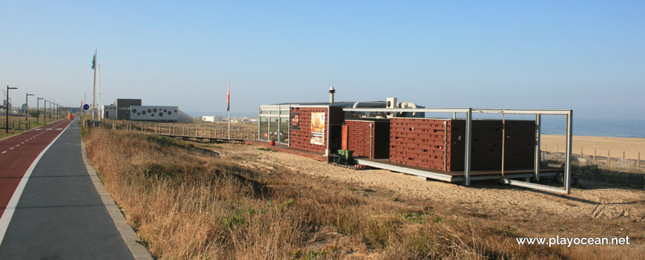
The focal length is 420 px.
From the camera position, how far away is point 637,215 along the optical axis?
13.8m

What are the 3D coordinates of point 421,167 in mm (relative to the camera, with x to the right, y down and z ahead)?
(4377, 1656, 18672)

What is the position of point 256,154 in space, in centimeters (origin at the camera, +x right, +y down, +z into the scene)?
(-438, 166, 2816)

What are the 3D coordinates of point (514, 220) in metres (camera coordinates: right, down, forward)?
(5.58, 2.63, 12.30)

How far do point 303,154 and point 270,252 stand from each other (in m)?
21.8

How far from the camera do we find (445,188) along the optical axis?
17.0 m

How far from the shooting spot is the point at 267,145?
1313 inches

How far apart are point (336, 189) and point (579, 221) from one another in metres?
7.72

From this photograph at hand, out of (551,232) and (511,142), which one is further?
(511,142)

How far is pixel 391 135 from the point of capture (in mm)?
20219

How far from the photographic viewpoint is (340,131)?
84.3ft

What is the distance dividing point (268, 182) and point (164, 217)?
8.17 metres

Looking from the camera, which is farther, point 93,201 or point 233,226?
point 93,201

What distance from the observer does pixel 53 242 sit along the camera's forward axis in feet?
19.7

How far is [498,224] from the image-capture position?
10.1m

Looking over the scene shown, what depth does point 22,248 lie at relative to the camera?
18.9 ft

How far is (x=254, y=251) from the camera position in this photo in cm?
512

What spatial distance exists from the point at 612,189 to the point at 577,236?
10.6 m

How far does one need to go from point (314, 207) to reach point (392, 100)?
1615 cm

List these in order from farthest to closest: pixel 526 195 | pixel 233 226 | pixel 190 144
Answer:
pixel 190 144 > pixel 526 195 > pixel 233 226

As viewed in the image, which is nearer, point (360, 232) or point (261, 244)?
point (261, 244)

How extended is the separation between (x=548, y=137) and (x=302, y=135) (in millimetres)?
58648

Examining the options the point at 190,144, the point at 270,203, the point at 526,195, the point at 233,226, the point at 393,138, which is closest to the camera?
the point at 233,226
